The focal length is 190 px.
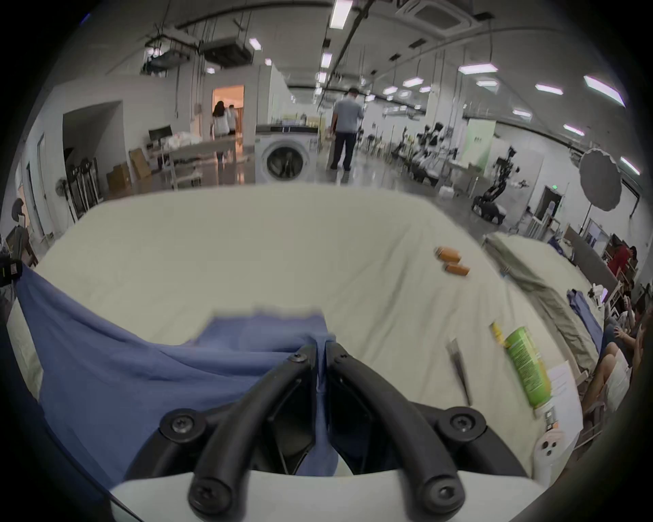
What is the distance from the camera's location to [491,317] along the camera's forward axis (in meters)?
0.294

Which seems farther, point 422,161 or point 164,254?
point 422,161

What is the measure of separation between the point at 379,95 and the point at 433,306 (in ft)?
27.497

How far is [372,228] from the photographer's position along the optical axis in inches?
20.10

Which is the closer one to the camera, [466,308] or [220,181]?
[466,308]

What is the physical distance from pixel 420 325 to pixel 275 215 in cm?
44.0

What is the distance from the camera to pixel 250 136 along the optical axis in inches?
202.11

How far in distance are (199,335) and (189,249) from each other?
23.3 cm

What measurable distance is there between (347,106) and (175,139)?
8.622 ft

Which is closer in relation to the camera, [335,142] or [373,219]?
[373,219]

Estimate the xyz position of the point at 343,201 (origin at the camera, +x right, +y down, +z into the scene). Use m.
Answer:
(0.058, -0.209, 0.647)

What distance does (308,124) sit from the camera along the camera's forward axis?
1.460 meters

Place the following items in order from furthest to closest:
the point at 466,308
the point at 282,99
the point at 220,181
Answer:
1. the point at 282,99
2. the point at 220,181
3. the point at 466,308

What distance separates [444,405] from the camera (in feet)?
0.572

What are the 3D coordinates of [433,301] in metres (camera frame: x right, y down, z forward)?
(0.199, 0.074, 0.320)

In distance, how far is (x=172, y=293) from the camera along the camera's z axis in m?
0.267

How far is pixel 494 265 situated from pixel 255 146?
6.215 feet

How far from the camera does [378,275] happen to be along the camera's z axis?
361 mm

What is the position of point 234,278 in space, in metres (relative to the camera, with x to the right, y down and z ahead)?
(-0.162, 0.030, 0.316)

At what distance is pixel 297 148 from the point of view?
5.088 feet

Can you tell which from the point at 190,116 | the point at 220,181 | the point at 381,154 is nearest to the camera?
the point at 220,181

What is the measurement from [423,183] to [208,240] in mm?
4763

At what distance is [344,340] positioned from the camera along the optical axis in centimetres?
24.9
